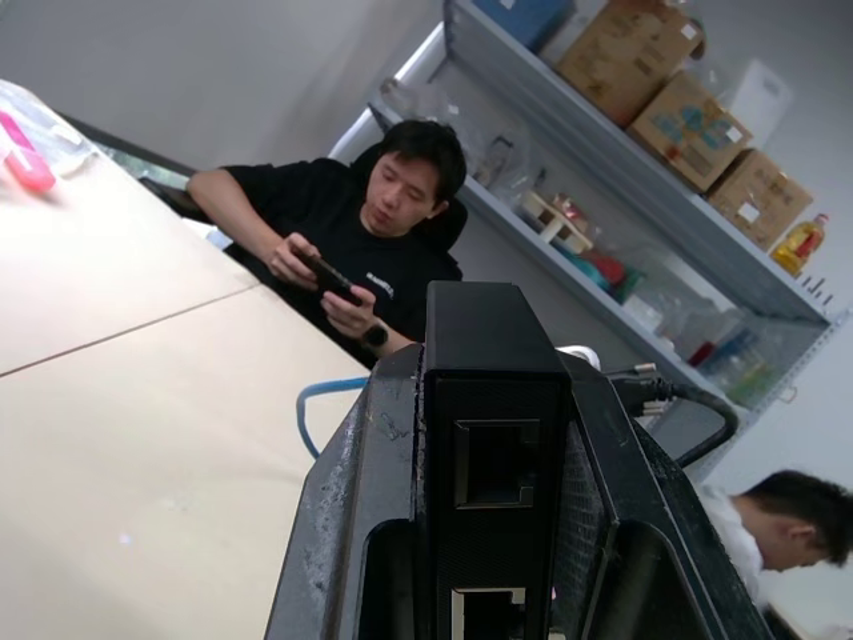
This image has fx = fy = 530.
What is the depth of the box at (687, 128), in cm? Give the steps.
Real span ≈ 27.3 cm
Opposite edges: (655, 100), (729, 165)
Apparent span = √((729 − 655)² + (165 − 100)²) = 98 px
Distance = focal length × real span ÷ apparent span = 530 × 27.3 ÷ 98 = 147.6 cm
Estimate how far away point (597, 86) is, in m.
1.45
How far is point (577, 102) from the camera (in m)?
1.43
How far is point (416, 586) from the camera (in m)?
0.06
